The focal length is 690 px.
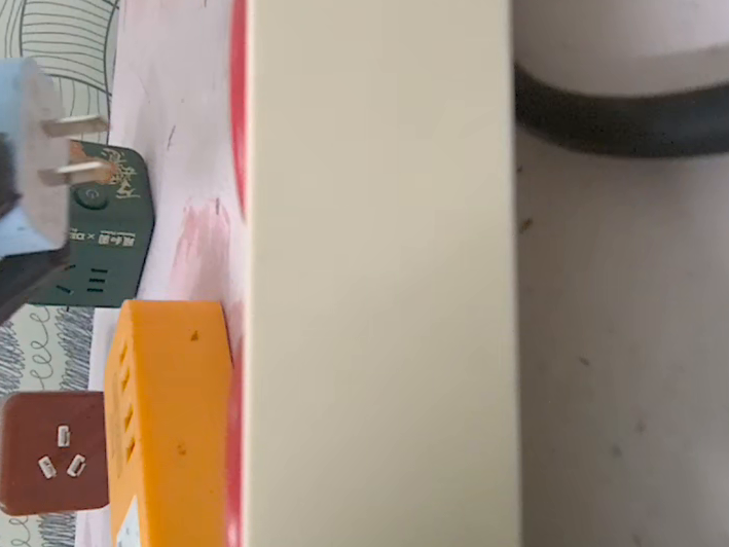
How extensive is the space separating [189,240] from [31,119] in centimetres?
12.8

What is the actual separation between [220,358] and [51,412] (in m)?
0.194

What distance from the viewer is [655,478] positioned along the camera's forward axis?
0.287 ft

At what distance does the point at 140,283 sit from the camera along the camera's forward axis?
0.354 m

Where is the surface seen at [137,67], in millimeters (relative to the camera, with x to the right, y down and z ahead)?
(-134, -113, 406)

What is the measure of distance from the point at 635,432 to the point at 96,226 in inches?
11.17

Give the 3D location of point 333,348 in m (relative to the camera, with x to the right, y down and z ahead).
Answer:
(-0.003, 0.007, 0.071)

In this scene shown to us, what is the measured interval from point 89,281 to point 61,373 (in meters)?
0.225

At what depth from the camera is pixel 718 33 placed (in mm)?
77

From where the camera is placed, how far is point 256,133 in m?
0.070

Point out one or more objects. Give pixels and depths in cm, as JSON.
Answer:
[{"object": "plug", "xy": [20, 160], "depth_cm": 15.0}]

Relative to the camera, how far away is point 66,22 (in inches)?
19.66

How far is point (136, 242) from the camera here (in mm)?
332

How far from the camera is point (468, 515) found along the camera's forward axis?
7.1cm

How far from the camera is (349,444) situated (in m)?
0.071
